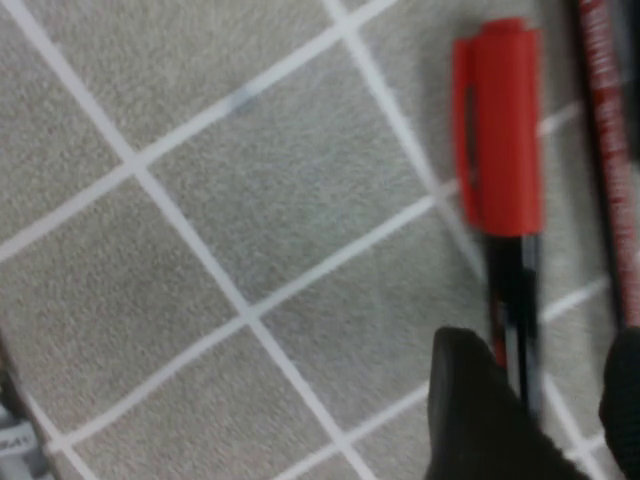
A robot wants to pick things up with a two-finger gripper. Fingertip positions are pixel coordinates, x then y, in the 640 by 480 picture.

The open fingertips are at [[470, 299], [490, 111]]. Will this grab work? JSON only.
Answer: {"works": false, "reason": "too_narrow"}

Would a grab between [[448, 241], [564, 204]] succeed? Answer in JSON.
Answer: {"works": true}

